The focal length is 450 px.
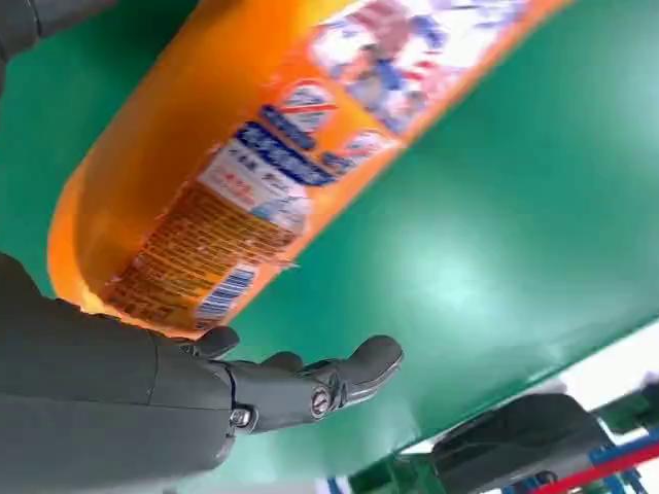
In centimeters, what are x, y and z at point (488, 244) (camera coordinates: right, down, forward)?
(11.4, -0.2, 33.1)

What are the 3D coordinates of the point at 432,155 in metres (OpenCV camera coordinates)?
(0.053, -0.047, 0.235)

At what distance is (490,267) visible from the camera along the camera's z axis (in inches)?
14.17

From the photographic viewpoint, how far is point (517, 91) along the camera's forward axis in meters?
0.221

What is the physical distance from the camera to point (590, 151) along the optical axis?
0.284 meters

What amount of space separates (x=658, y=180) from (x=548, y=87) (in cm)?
17.9

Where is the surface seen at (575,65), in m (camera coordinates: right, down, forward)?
(0.117, -0.087, 0.222)

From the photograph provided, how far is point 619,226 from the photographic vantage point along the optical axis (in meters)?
0.382

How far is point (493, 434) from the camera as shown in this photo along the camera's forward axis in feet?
2.651

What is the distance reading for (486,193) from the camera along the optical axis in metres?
0.280

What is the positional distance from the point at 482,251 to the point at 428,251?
0.052 m

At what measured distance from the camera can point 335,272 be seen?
0.288m

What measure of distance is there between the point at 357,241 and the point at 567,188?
5.94 inches

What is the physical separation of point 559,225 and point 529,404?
0.593 meters

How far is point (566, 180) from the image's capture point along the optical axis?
30.0 cm

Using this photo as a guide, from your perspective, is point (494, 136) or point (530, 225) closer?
point (494, 136)

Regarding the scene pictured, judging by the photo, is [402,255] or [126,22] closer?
[126,22]

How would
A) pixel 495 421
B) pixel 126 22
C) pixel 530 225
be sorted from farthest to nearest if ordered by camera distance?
pixel 495 421
pixel 530 225
pixel 126 22

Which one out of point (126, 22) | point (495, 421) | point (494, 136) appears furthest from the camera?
point (495, 421)

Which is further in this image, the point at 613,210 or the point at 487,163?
the point at 613,210

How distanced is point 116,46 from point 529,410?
34.50 inches

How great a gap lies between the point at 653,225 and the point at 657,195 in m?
0.057

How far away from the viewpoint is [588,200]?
1.082ft
